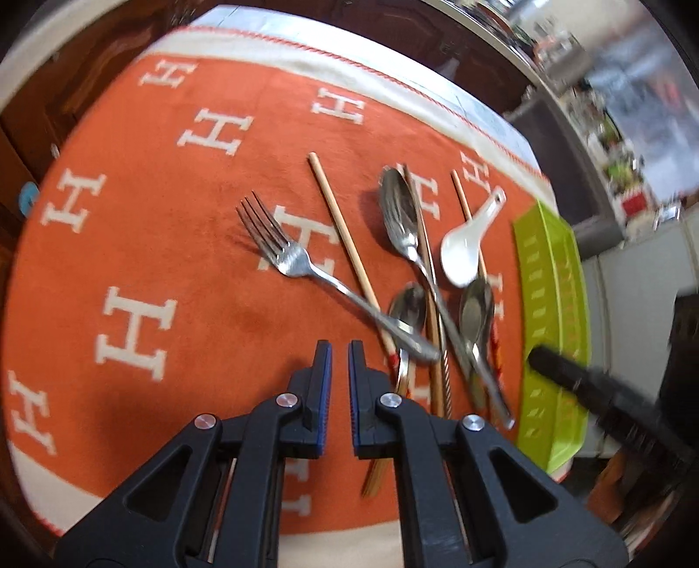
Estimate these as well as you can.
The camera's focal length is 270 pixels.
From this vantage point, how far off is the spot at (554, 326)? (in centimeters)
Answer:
19.6 centimeters
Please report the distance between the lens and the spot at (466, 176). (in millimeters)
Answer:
261 millimeters
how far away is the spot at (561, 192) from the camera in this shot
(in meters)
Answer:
0.612 meters
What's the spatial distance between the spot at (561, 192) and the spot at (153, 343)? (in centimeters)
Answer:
98.2 centimeters
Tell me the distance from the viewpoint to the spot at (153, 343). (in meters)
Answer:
0.116 meters
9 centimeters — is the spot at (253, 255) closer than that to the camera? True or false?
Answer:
false
